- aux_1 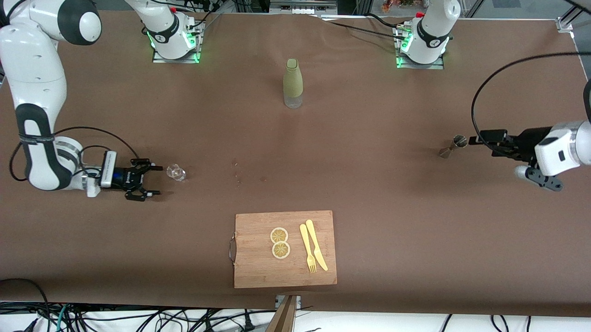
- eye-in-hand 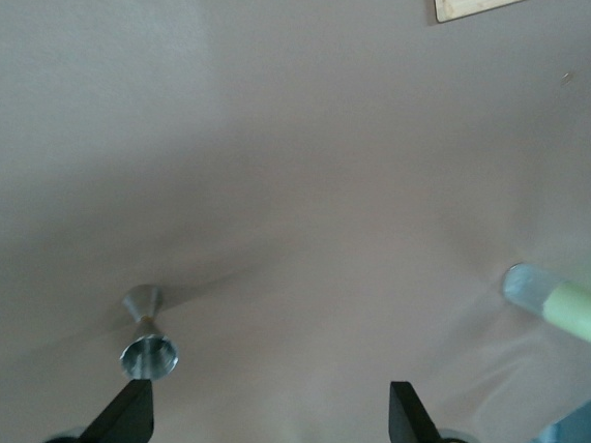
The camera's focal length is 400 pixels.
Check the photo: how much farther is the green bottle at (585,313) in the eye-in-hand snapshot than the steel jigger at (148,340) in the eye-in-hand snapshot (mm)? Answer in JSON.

{"result_mm": 210}

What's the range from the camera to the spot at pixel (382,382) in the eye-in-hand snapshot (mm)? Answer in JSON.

{"result_mm": 642}

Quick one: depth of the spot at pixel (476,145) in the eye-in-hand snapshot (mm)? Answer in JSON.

{"result_mm": 579}

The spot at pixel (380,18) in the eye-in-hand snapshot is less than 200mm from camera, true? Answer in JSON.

{"result": false}

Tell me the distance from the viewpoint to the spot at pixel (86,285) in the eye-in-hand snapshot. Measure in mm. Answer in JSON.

{"result_mm": 425}

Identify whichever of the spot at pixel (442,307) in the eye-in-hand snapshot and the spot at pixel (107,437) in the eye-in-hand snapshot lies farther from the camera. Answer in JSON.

{"result": "spot at pixel (442,307) in the eye-in-hand snapshot"}

